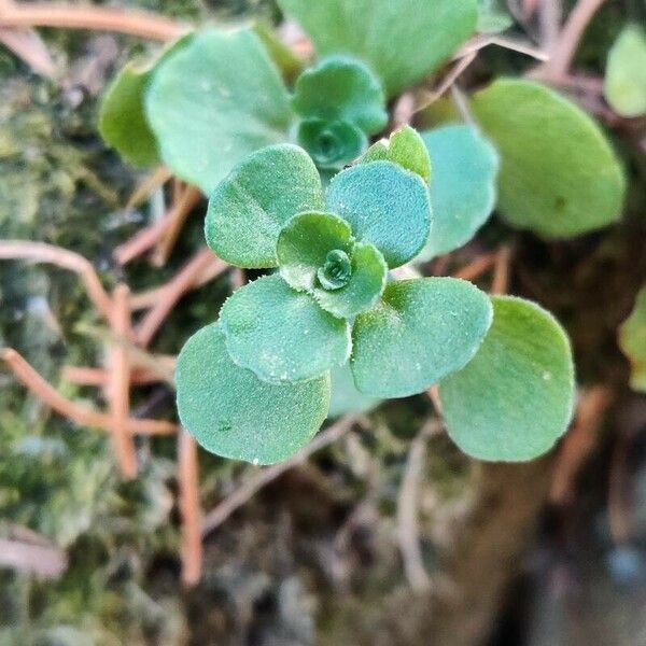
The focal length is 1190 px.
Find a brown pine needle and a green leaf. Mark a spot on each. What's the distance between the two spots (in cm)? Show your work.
Brown pine needle: at (121, 385), depth: about 12.7 cm
Green leaf: at (513, 387), depth: about 10.7 cm
Offset across the image: about 3.9 cm
Depth offset = 12.7 - 10.7 = 2.0 cm
Straight-line distance = sqrt(offset across the image^2 + depth offset^2) = sqrt(3.9^2 + 2.0^2) = 4.4 cm
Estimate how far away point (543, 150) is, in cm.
12.4
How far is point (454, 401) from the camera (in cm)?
11.0
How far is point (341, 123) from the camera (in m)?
0.116
